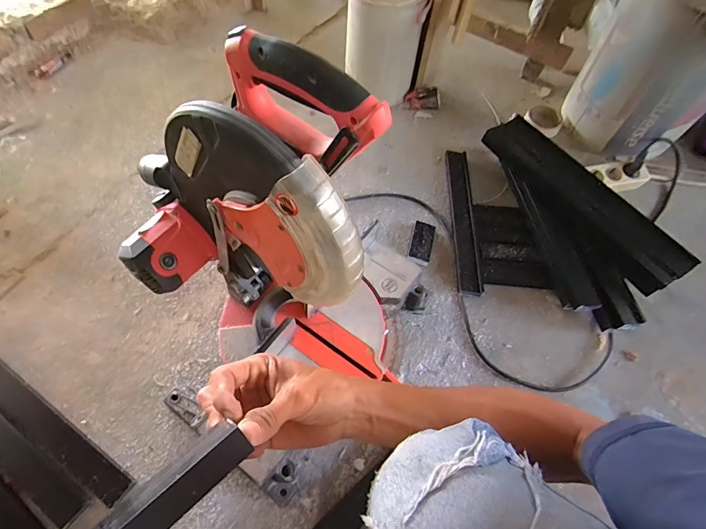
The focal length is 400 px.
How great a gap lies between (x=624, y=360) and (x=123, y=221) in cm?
98.1

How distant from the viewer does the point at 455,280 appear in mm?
780

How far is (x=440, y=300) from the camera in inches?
30.07

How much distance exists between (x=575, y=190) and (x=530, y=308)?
0.246m

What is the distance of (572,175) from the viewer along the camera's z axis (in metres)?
0.815

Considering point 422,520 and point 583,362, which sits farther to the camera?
point 583,362

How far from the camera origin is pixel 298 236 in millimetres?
380

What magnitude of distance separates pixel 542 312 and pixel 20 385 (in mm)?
915

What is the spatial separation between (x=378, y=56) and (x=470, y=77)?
1.163 feet

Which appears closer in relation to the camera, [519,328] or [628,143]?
[519,328]

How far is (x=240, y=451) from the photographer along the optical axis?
248mm

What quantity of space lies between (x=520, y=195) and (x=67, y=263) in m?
0.916

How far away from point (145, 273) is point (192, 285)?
224 mm

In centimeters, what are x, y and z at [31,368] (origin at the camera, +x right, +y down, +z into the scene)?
(-54.1, 17.6, 63.5)

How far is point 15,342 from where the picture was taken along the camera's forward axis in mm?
654

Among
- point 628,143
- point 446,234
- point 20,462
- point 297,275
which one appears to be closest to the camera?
point 297,275

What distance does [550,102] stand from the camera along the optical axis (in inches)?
42.51

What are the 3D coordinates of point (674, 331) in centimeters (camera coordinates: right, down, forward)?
(59.8, 12.9, 77.1)

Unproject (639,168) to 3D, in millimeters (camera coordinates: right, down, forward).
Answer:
(614, -202, 909)

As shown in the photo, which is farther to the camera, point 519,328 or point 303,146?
point 519,328

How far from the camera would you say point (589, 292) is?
748 millimetres

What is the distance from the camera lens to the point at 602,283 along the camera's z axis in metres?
0.771

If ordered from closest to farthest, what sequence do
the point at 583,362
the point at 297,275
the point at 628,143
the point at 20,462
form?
the point at 297,275 → the point at 20,462 → the point at 583,362 → the point at 628,143
